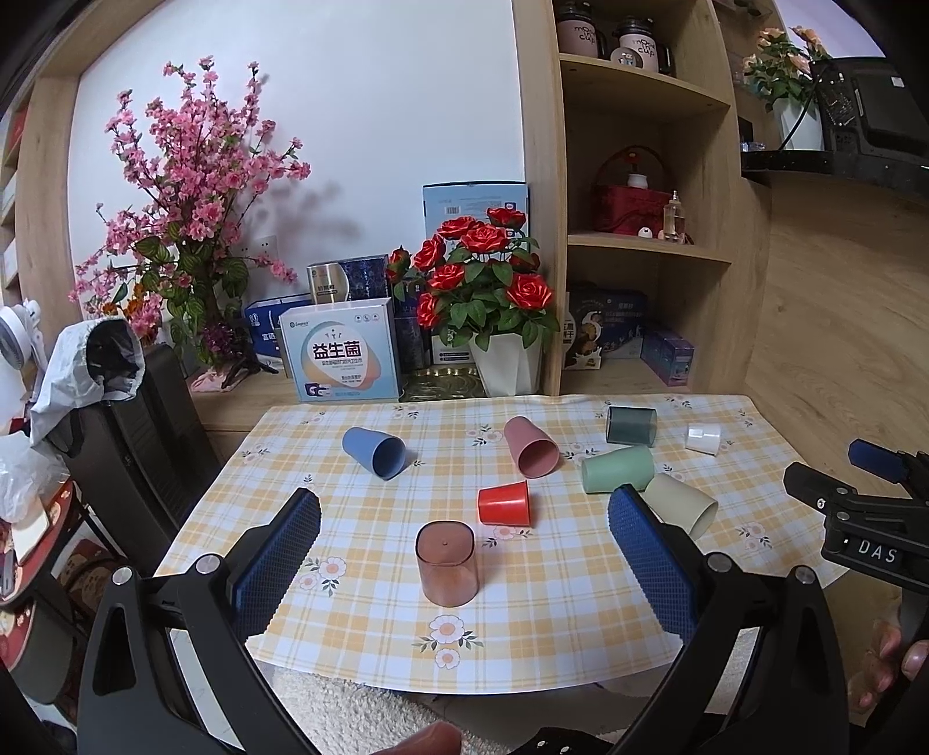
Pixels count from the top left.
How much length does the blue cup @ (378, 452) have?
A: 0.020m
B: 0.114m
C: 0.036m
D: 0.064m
B

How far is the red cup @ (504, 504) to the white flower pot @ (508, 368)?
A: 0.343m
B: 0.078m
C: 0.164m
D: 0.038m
A

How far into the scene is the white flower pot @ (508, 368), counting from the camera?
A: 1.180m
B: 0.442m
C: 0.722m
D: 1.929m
C

